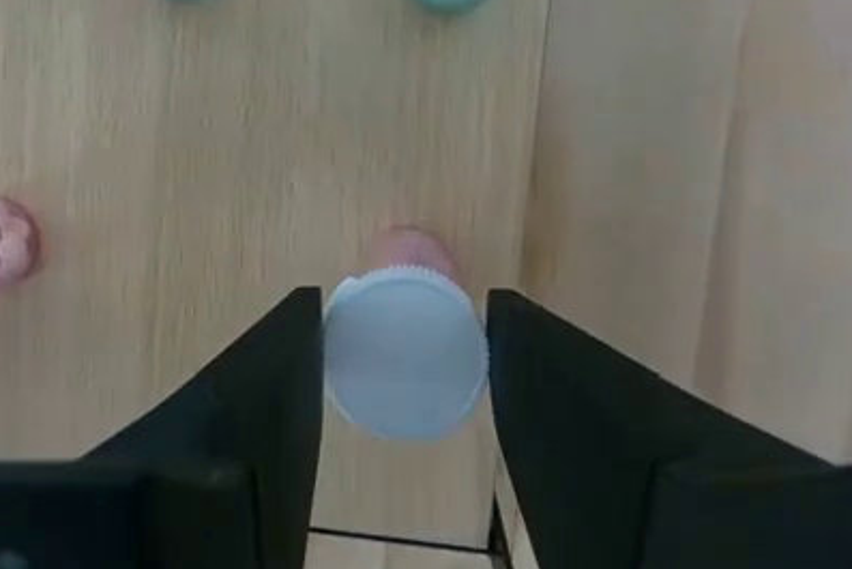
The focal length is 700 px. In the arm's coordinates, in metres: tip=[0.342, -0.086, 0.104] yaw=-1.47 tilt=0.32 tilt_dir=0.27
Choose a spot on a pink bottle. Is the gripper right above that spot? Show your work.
Pink bottle: at (402, 344)
Spot straight below the gripper: (407, 318)
Gap right in the image ≈ -0.001 m
Gap up in the image ≈ -0.004 m
Image right, in the arm's axes = (cos(yaw), sin(yaw)) = (cos(-1.47), sin(-1.47)) = (0.101, -0.995)
Image up, in the arm's axes = (-sin(yaw), cos(yaw)) = (0.995, 0.101)
Move = gap right × image right + gap up × image up = -0.001 × (0.101, -0.995) + (-0.004) × (0.995, 0.101) = (-0.004, 0.001) m
Goal = tip + move = (0.342, -0.086) + (-0.004, 0.001) = (0.338, -0.085) m
Distance to move = √((-0.004)² + 0.001²) = 0.004 m
Lined up (within 0.02 m)? 0.004 < 0.02, so yes
